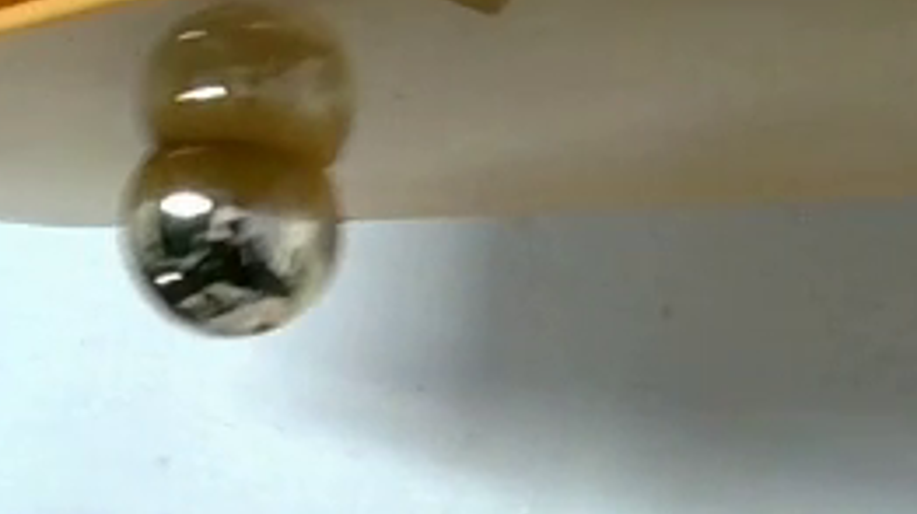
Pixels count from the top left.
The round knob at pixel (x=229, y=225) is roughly 2.2 cm across.
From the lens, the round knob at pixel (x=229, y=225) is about 13.8 cm away.
